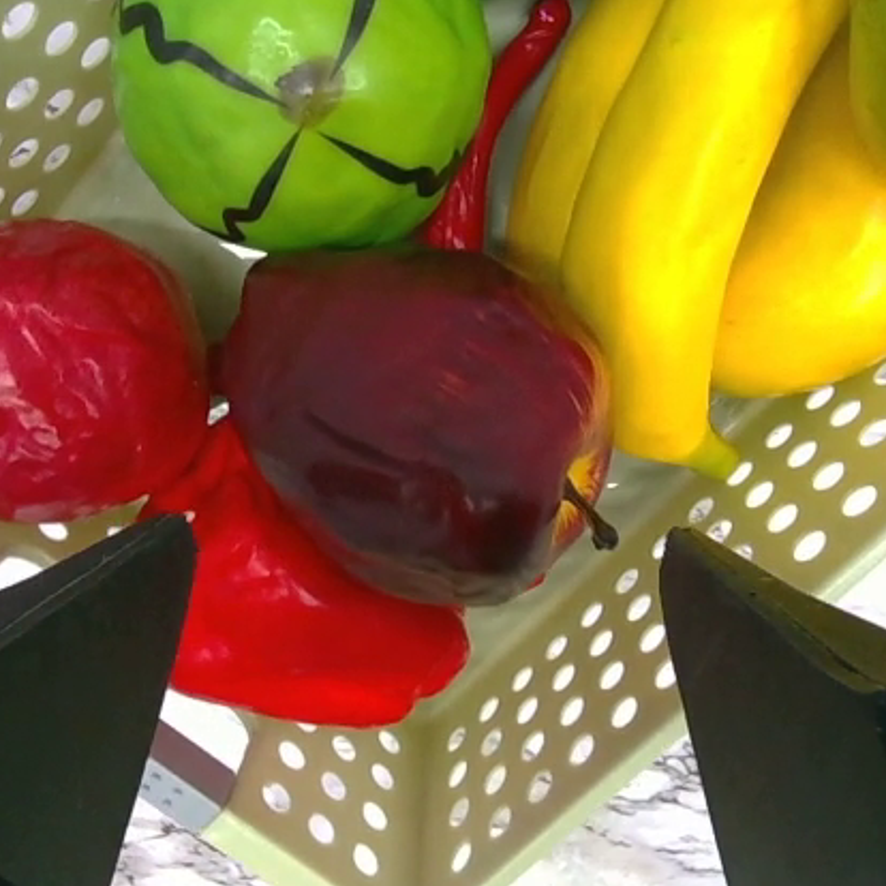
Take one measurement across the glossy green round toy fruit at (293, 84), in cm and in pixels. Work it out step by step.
True size ≈ 7.4 cm
Edges: (116, 84), (484, 84)
Size in pixels = 484 − 116 = 368 px
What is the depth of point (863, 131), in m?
0.160
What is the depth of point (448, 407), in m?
0.148
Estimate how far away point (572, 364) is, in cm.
15.5
